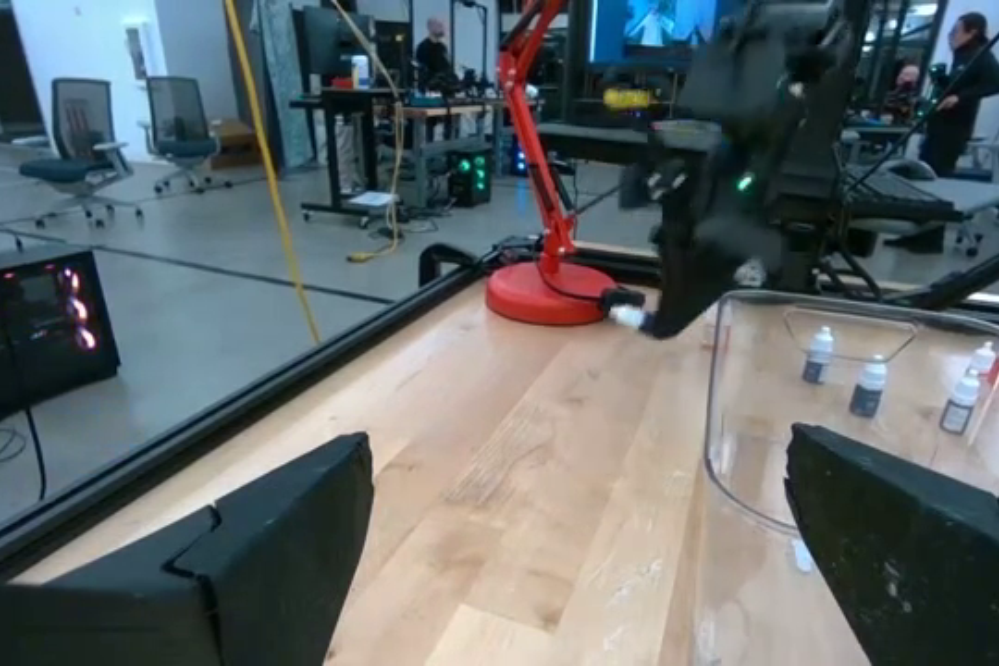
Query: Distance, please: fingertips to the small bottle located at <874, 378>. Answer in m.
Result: 0.433 metres.
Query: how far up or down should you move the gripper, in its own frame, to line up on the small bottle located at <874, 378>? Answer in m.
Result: Down 0.128 metres.
